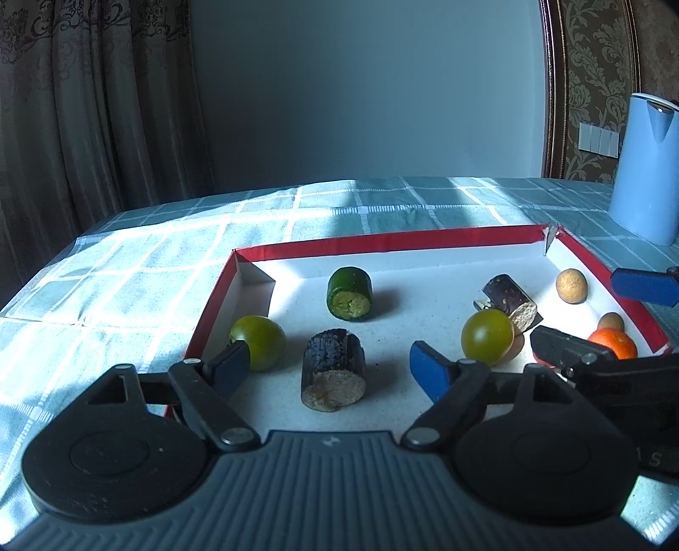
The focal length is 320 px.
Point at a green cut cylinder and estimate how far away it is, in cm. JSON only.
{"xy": [349, 292], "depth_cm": 21.3}
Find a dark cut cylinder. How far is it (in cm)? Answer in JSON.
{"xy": [333, 368], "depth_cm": 14.9}
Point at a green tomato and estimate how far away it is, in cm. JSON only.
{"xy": [259, 341], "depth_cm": 17.8}
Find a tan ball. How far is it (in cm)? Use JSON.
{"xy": [572, 286], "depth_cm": 20.6}
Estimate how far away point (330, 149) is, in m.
1.059
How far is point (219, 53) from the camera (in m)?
0.932
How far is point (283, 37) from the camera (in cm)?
87.3
